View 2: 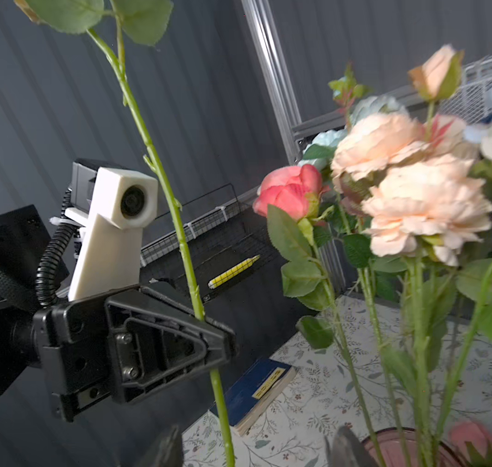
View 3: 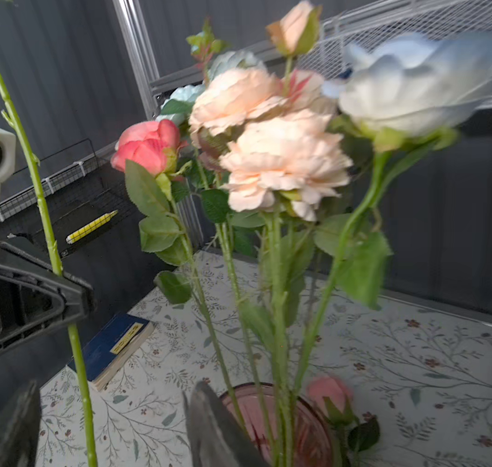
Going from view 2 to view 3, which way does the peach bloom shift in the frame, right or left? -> Left
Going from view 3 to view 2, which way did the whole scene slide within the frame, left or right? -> Right
